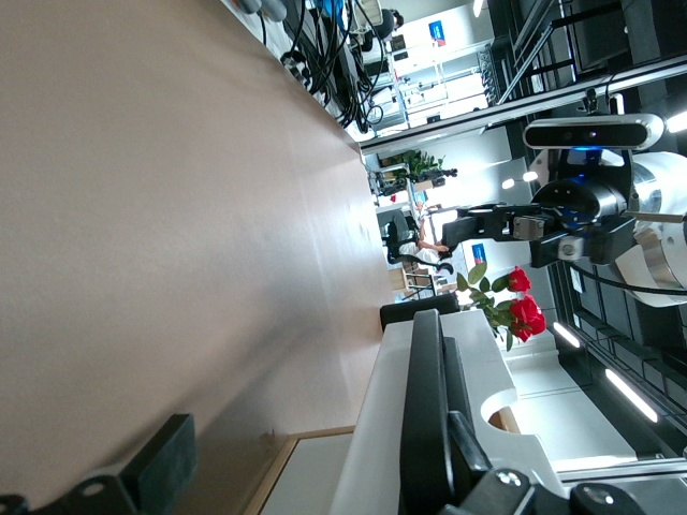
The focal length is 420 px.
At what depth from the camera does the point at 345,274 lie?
31.63 inches

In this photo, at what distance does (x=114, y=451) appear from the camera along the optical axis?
210 millimetres

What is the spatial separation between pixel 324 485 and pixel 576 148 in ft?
1.213

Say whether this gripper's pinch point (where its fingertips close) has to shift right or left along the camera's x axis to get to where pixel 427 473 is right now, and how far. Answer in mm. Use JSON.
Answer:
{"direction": "right", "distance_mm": 35}

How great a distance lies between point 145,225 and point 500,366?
232 mm

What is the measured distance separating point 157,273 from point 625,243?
400 millimetres

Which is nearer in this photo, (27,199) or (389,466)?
(389,466)

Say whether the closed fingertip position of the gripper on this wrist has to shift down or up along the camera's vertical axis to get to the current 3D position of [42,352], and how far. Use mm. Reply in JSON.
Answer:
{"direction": "up", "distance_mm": 22}

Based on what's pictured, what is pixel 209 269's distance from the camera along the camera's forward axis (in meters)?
0.333

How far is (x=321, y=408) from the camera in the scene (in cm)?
51.8

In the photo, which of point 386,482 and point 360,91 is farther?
point 360,91

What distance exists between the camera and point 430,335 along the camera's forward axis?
0.211 metres

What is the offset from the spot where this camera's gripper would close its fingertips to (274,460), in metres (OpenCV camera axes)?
(-0.055, 0.116, 0.206)

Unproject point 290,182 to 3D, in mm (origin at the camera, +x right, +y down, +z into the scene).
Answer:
(-79, -111, 584)

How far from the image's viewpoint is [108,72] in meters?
0.264

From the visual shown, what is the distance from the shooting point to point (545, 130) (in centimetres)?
41.1

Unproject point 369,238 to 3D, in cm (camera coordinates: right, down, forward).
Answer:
(6.7, -6.9, 122.2)

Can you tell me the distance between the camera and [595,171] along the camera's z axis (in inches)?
15.30

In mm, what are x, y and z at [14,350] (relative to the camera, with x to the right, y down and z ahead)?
(-139, 37, 173)

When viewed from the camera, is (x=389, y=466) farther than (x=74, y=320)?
No

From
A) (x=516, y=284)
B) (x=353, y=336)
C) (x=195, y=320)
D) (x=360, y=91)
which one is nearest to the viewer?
(x=195, y=320)

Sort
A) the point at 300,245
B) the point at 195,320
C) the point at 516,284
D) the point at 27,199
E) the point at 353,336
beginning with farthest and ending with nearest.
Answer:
the point at 516,284
the point at 353,336
the point at 300,245
the point at 195,320
the point at 27,199

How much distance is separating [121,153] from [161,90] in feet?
0.280

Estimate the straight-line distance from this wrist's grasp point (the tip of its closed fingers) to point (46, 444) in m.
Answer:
0.121

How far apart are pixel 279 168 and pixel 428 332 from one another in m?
0.396

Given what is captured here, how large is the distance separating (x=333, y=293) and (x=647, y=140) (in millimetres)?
468

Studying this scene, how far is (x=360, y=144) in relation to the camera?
1.321 metres
